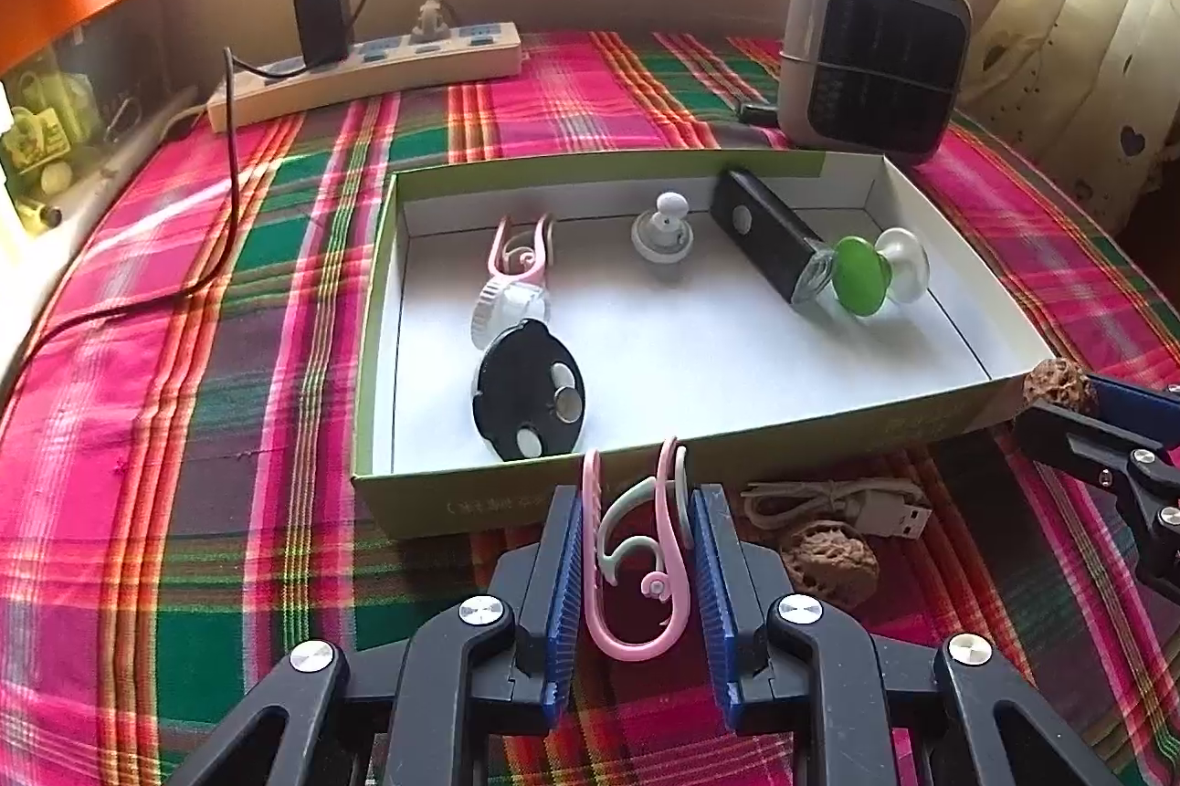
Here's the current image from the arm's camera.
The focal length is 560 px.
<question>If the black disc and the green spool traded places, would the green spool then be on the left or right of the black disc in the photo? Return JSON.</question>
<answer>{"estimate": "left"}</answer>
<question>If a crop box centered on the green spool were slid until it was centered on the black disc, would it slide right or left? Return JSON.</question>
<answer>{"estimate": "left"}</answer>
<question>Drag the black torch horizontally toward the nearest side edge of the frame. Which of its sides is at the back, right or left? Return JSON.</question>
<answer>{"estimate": "left"}</answer>
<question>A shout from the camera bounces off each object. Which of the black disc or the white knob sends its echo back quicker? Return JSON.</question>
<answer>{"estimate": "the black disc"}</answer>
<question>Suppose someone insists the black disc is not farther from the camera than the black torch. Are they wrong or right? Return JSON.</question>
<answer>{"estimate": "right"}</answer>
